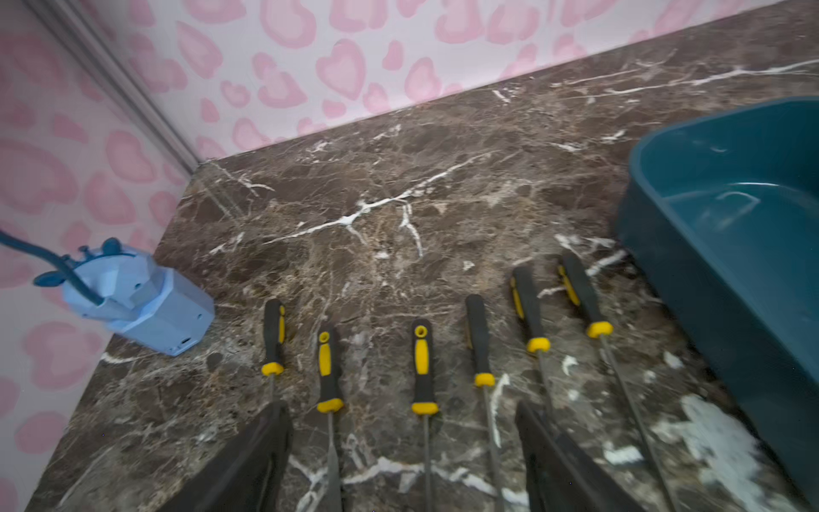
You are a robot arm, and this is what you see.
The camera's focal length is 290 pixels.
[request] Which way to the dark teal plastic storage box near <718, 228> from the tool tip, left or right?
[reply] right
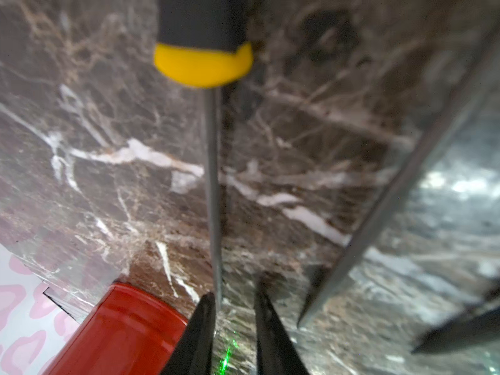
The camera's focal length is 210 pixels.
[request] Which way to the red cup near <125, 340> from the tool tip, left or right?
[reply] left
